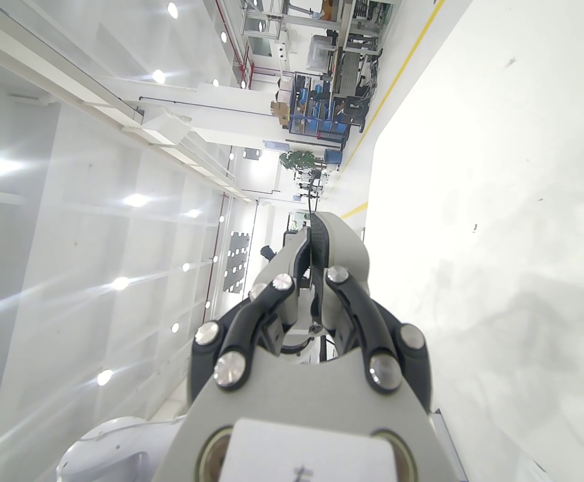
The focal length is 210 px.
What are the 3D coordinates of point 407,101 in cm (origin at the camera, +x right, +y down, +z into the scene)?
(26.4, -33.5, 55.0)

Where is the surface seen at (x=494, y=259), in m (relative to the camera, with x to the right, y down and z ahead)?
(0.212, 0.039, 0.234)

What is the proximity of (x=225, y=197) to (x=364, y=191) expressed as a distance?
5.389 metres

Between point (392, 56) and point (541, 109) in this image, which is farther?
point (392, 56)

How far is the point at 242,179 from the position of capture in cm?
712.8

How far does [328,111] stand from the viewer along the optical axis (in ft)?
13.983

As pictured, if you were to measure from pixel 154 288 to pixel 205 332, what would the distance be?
5.787 m

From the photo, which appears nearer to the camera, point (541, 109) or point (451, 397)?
point (541, 109)

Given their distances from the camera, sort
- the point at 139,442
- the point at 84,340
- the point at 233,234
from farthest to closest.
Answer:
the point at 233,234, the point at 84,340, the point at 139,442

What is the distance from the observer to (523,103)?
22.7cm

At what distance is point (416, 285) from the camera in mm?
376

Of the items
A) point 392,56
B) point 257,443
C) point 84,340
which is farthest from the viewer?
point 84,340

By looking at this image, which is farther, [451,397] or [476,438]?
[451,397]

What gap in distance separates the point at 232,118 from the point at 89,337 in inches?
185.59

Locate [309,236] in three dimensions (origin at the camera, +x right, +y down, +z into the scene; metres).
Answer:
(0.000, 0.006, 0.119)

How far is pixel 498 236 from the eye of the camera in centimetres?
23.3

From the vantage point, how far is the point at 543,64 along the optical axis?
0.687 ft

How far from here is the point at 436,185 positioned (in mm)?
363

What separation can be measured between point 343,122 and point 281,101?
1.433m

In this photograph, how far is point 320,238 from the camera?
111mm

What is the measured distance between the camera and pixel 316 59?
12.500 feet

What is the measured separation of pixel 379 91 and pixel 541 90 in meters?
3.535

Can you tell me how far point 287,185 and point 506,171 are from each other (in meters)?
7.020
